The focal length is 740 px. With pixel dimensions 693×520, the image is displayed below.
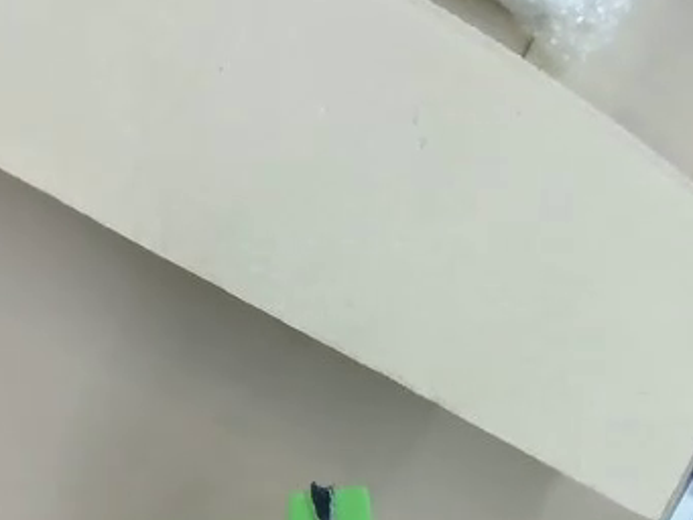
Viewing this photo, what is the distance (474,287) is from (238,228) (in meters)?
0.09

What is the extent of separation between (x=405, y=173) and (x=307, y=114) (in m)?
0.04

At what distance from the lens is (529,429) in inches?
10.43

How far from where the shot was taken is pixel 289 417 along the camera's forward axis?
35.9cm

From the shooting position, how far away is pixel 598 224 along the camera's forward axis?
0.27 m

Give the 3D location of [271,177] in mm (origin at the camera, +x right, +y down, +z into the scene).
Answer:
(-26, -28, 252)

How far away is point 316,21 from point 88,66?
82 mm

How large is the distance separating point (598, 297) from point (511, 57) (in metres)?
0.10

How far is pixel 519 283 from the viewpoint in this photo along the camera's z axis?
266 mm

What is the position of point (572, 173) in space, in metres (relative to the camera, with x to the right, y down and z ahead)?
(0.086, -0.034, 0.271)

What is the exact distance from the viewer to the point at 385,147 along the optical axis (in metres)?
0.26

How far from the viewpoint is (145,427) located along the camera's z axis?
347 mm

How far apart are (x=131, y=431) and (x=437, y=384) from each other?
0.17 metres

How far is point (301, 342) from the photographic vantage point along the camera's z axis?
0.36m

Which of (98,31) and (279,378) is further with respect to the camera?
(279,378)

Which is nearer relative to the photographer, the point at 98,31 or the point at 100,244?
the point at 98,31

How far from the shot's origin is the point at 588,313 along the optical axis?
0.888 feet

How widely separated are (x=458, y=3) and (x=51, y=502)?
13.08 inches

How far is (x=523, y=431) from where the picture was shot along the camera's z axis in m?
0.26

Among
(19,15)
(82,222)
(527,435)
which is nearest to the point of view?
(19,15)

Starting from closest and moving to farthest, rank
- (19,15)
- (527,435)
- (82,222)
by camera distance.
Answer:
(19,15) < (527,435) < (82,222)

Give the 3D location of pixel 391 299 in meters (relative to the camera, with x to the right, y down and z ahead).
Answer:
(0.016, 0.014, 0.257)
